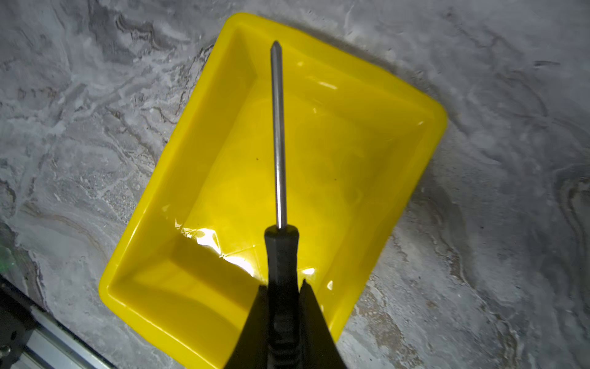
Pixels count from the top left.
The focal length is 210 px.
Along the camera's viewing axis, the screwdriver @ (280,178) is 0.093 m out.
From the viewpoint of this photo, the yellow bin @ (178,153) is 0.167 m away.
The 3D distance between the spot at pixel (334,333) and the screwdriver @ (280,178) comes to 0.127 m.
